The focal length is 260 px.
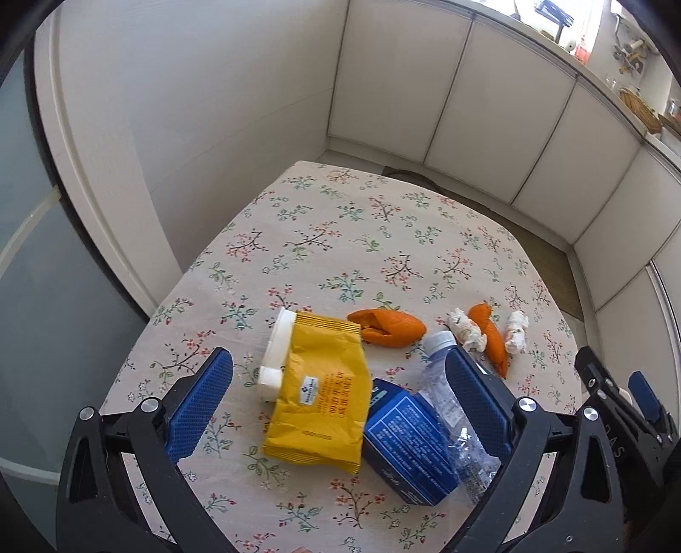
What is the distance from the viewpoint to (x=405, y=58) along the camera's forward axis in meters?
0.629

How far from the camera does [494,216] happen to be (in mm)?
955

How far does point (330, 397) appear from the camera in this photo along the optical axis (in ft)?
0.652

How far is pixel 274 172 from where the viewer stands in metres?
0.709

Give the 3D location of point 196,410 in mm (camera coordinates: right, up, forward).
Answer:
(-49, -45, 71)

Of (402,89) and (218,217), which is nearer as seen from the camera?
(218,217)

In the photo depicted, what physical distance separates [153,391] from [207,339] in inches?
3.45

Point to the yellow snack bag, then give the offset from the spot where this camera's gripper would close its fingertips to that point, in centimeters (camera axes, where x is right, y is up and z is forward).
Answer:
(324, 400), offset (-1.3, -6.4, 6.6)

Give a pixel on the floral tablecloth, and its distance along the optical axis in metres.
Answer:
(340,237), 0.359 metres

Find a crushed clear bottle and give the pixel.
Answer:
[447, 404]

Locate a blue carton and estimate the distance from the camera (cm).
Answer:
(408, 447), 18.1 cm

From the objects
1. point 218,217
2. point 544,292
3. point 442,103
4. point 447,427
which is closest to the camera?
point 447,427

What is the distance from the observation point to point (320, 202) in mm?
399

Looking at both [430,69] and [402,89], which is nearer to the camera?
[430,69]

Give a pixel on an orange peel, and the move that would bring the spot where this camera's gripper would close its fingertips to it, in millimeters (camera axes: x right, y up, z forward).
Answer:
(389, 327), offset (52, -18, 142)

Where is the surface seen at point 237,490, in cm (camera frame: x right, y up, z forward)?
(-9.3, -19.3, 16.7)

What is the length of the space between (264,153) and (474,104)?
711 millimetres

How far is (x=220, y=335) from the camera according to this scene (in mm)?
252

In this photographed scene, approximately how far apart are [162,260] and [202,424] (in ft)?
0.872

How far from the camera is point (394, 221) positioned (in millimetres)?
389

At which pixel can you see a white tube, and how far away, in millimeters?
(278, 339), 220 millimeters

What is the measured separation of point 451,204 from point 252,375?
0.428 m

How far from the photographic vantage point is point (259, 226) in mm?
354
